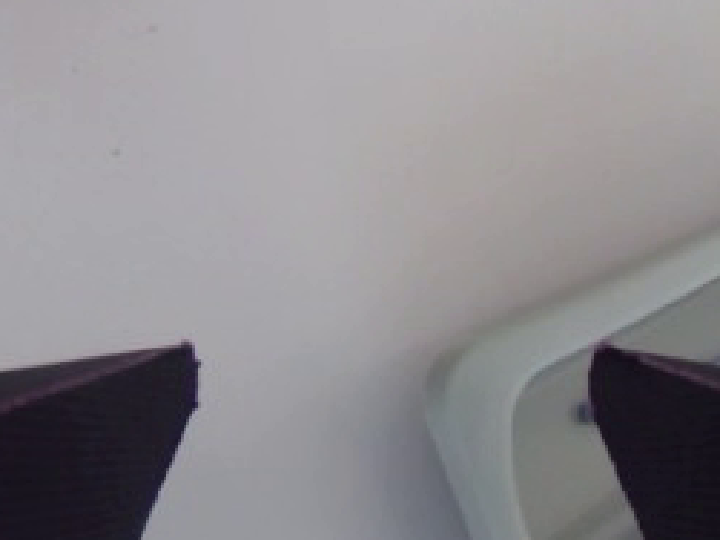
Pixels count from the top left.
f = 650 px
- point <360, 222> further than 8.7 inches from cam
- No
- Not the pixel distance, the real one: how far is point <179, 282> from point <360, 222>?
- 2.0 inches
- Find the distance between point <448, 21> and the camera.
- 7.9 inches
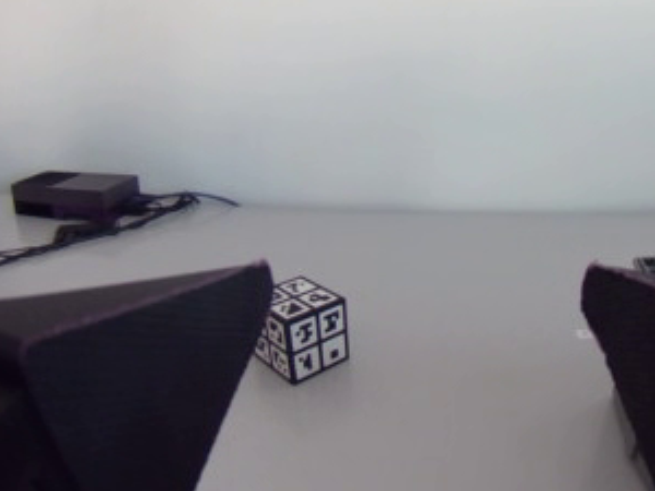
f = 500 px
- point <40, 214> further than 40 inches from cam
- No
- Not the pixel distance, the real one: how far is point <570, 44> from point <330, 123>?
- 16.3 inches
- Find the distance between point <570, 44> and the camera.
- 26.1 inches
